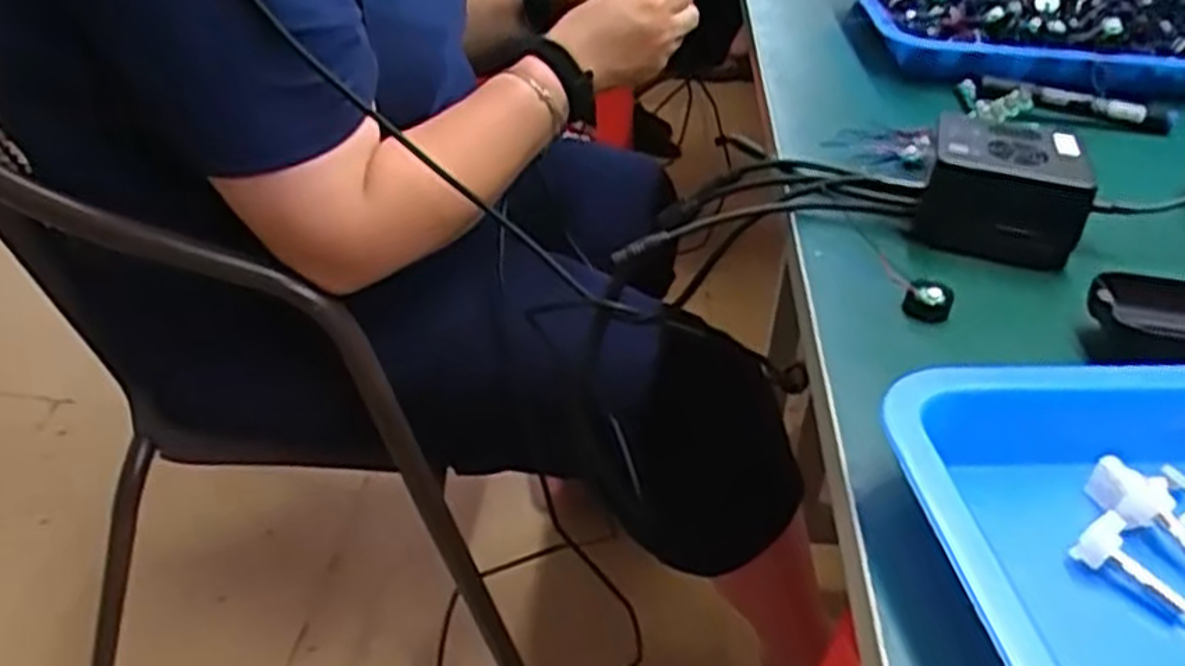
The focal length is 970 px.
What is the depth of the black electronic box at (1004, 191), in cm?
51.5
